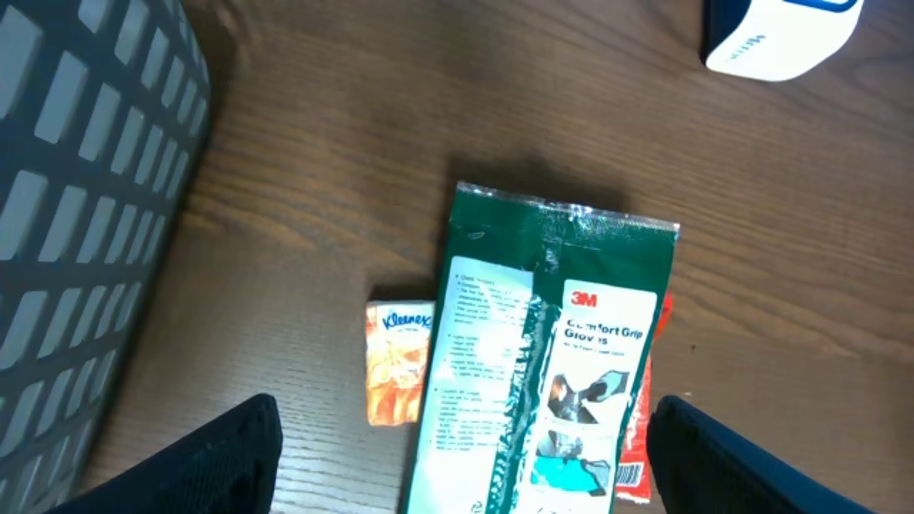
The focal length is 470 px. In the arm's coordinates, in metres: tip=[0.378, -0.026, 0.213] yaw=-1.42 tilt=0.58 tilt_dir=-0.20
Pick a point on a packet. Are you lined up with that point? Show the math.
Packet: at (557, 273)
Spot straight below the gripper: (388, 339)
Error right in the picture ≈ 0.099 m
Error up in the picture ≈ 0.042 m
Picture right, in the arm's axes = (cos(yaw), sin(yaw)) = (cos(-1.42), sin(-1.42)) = (0.150, -0.989)
Picture up, in the arm's axes = (-sin(yaw), cos(yaw)) = (0.989, 0.150)
Move = error right · picture right + error up · picture up = 0.099 · (0.150, -0.989) + 0.042 · (0.989, 0.150) = (0.056, -0.092) m
Goal = tip + move = (0.378, -0.026) + (0.056, -0.092) = (0.434, -0.118) m
Distance to move = √(0.056² + (-0.092)²) = 0.108 m
Lined up (within 0.02 m)? 0.108 ≥ 0.02, so no
